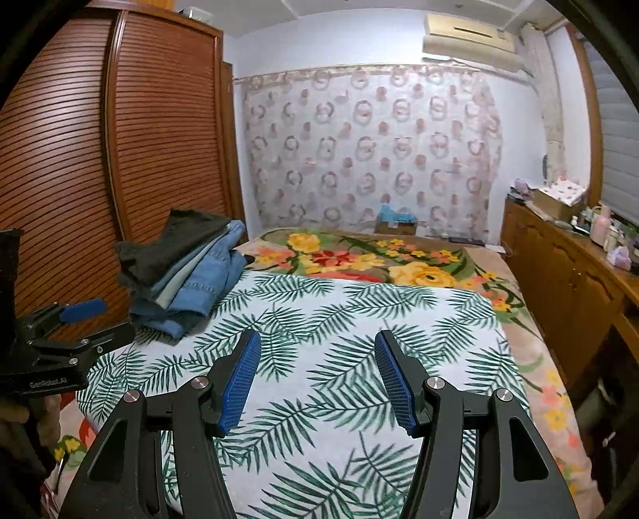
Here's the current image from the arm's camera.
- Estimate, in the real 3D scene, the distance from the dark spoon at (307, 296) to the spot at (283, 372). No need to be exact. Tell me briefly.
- I don't see any dark spoon in this image.
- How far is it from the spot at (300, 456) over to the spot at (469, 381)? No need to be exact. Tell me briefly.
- Straight line: 229 mm.
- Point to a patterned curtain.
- (372, 148)
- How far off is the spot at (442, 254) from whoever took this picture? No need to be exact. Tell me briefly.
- Its depth is about 1223 mm.
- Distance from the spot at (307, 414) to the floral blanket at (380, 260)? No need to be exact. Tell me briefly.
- I'd say 1035 mm.
